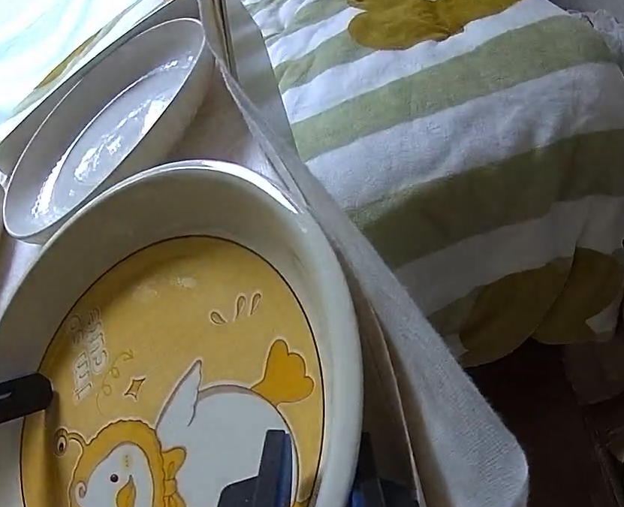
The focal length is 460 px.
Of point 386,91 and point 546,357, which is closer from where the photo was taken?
point 386,91

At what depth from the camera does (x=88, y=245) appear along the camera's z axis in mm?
199

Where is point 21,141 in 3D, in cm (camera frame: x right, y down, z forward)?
(-25.9, -11.1, 34.9)

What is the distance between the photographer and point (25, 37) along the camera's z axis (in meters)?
1.190

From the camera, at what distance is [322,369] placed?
133 millimetres

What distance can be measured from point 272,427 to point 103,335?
101mm

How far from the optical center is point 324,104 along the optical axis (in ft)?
1.663

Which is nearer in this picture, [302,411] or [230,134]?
[302,411]

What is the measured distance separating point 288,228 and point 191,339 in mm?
61

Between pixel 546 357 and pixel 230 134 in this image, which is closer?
pixel 230 134

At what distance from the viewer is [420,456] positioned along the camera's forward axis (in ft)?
0.358

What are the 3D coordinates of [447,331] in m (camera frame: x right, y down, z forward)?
(0.165, 0.092, 0.537)

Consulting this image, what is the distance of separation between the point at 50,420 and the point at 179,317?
0.089 meters

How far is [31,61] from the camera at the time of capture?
49.52 inches

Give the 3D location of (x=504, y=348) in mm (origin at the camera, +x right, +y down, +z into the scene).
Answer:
(257, 119, 566)

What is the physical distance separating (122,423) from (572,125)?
1.478 ft

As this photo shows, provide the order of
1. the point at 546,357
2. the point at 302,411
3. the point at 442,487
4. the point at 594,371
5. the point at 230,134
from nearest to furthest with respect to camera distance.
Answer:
the point at 442,487
the point at 302,411
the point at 230,134
the point at 594,371
the point at 546,357

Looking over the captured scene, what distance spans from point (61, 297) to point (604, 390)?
741 mm

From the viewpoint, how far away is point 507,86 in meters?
0.418

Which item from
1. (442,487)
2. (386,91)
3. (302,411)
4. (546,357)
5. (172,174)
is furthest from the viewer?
(546,357)

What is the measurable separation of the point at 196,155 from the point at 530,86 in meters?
0.354

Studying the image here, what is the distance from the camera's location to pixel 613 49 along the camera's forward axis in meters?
0.492

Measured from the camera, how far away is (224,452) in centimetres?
13.7
